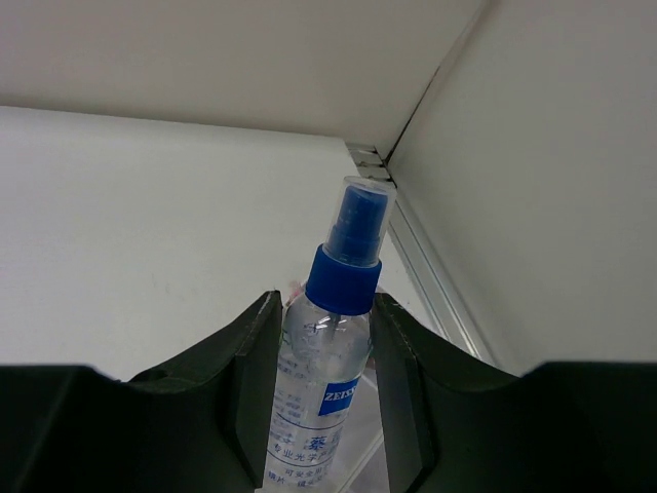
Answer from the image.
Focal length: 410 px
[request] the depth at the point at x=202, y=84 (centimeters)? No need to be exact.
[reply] 47 cm
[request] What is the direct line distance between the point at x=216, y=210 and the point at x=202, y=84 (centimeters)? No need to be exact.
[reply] 16 cm
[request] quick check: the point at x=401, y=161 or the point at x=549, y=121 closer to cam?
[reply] the point at x=549, y=121
